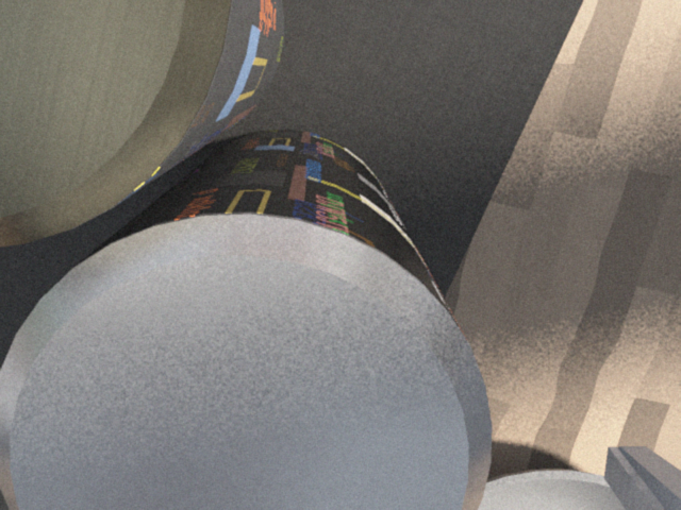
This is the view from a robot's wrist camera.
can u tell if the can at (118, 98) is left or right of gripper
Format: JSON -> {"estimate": "left"}
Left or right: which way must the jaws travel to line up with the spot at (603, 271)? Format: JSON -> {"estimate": "right"}
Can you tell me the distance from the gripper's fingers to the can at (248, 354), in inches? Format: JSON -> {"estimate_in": 1.3}
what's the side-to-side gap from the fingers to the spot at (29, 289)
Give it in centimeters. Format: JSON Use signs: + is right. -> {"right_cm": -8.2}
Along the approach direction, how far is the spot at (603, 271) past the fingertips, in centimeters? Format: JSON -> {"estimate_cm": 10.7}
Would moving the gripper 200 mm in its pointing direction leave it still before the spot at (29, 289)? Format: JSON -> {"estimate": false}
